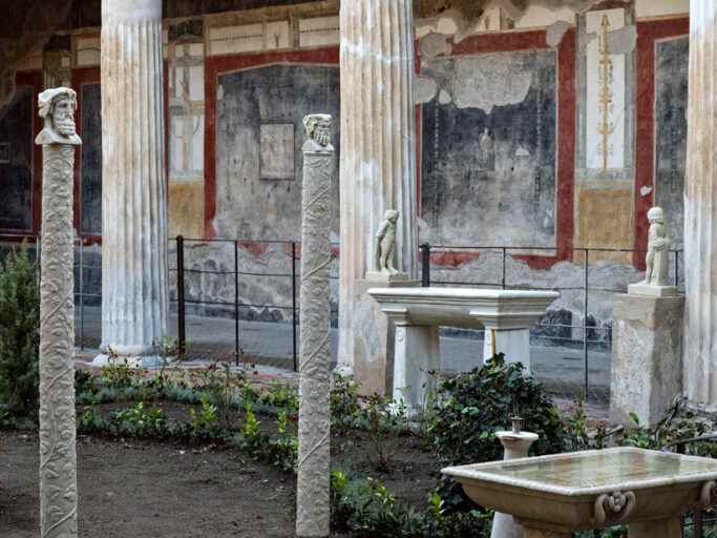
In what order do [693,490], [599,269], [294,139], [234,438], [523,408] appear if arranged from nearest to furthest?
[693,490] → [523,408] → [234,438] → [599,269] → [294,139]

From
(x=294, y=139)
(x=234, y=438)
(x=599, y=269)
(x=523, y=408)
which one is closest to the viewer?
(x=523, y=408)

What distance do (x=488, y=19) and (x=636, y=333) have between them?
8.19m

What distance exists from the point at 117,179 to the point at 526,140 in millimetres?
4267

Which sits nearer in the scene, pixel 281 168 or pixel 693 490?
pixel 693 490

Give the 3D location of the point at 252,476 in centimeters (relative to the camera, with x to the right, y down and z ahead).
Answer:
(-60, 117, 1183)

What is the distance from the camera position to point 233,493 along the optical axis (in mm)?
11221

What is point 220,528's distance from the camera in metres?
10.1

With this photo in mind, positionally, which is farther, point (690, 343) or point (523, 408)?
point (690, 343)

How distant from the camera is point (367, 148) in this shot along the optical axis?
15887 millimetres

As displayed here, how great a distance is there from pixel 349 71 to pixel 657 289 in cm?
391

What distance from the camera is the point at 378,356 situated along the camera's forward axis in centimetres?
1541

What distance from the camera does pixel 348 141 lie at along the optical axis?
16054mm

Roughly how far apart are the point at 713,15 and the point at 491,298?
227 centimetres

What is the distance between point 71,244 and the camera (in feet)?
24.8

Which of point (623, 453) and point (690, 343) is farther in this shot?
point (690, 343)

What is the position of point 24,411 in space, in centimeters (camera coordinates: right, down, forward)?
(-229, 98, 1437)

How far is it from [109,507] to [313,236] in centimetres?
242

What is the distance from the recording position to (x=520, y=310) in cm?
1266

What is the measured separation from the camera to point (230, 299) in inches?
947

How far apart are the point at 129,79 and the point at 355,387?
530 centimetres

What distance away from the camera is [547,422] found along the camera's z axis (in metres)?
9.97

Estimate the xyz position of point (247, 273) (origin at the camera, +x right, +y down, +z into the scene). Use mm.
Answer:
(-1161, 49, 21865)
